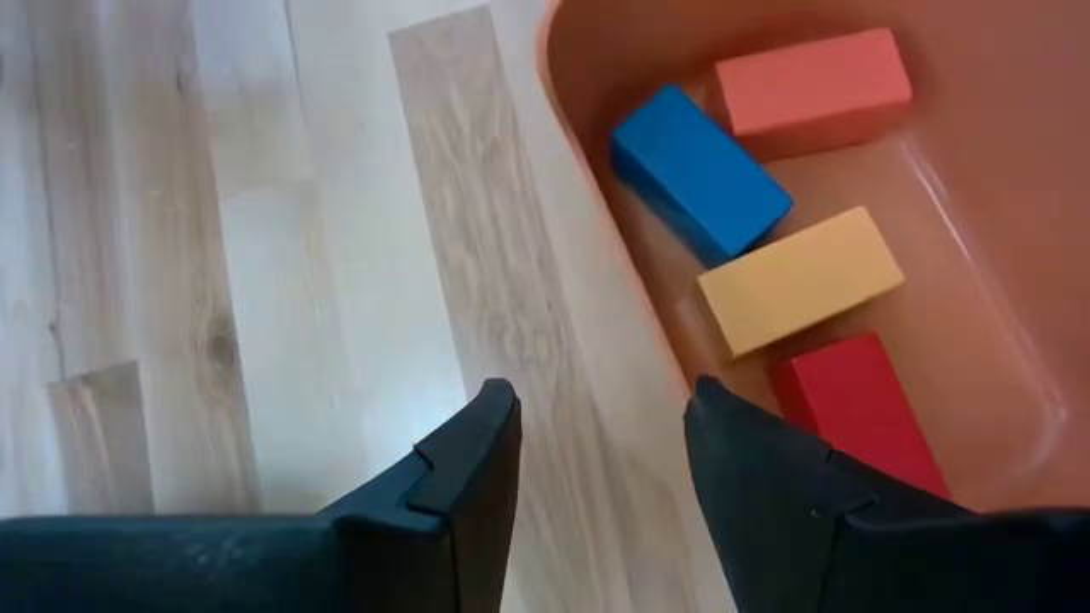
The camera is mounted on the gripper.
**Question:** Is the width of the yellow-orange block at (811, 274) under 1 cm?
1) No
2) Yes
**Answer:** 1

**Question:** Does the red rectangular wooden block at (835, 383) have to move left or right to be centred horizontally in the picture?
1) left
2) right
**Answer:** 1

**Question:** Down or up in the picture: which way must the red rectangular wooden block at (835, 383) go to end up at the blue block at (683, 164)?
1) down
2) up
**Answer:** 2

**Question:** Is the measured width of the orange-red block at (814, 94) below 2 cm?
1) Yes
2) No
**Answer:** 2

